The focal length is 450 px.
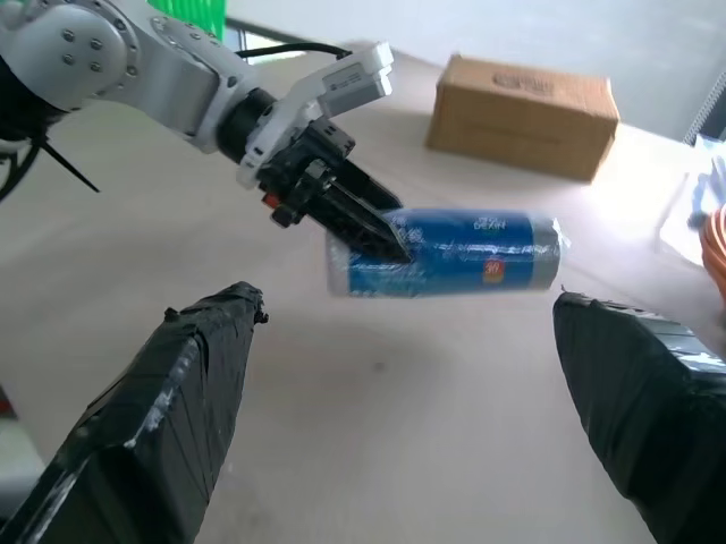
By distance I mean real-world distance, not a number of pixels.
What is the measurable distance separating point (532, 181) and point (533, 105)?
0.274 ft

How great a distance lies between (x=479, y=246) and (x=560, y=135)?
0.324 meters

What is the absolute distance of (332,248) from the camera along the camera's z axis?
0.260 metres

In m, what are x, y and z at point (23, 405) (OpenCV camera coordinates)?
(-0.193, 0.077, 0.255)

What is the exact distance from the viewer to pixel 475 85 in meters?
0.505

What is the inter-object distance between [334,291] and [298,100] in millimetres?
110

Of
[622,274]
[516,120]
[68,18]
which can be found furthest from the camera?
[516,120]

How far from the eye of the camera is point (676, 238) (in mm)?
434

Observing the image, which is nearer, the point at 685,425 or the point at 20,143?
the point at 685,425

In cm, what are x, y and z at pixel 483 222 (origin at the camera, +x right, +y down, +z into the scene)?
(7.6, -2.9, 27.0)

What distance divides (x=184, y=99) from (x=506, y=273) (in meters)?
0.210

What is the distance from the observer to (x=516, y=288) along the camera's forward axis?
0.280 metres

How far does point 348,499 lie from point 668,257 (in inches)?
14.38

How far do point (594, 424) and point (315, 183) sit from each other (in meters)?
0.187

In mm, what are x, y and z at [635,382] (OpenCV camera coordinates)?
(45, 18, 72)

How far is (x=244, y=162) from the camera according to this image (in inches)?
9.51

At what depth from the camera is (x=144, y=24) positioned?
223 millimetres

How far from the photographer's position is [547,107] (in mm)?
493

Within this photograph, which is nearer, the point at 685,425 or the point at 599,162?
the point at 685,425

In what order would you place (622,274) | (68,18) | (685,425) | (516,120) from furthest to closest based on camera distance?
(516,120) > (622,274) > (68,18) > (685,425)

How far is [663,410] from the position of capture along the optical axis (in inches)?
2.57

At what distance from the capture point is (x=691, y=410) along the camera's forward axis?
60 millimetres

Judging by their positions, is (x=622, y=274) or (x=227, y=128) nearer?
(x=227, y=128)
